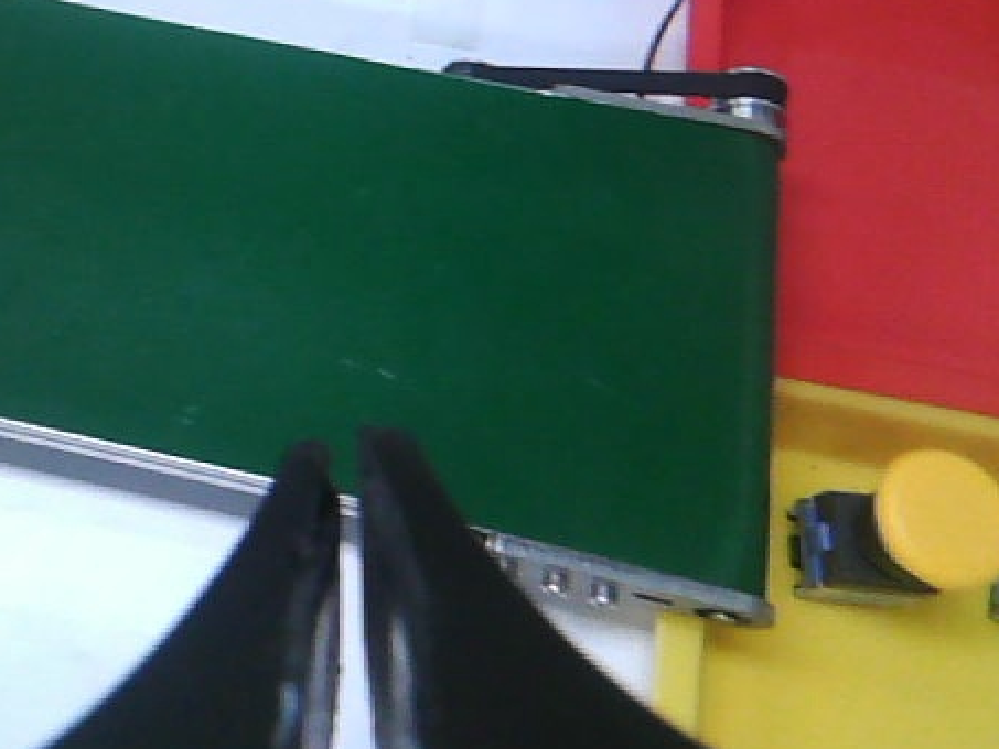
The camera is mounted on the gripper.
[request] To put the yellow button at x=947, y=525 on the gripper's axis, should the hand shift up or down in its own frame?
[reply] Move down.
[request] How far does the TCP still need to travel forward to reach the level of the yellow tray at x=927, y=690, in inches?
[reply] Looks like 7.1 inches.
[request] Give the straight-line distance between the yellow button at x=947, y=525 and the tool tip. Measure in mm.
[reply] Distance is 250 millimeters.
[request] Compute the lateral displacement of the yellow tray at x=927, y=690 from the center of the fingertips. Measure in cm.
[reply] 18.4 centimeters to the right, more or less.
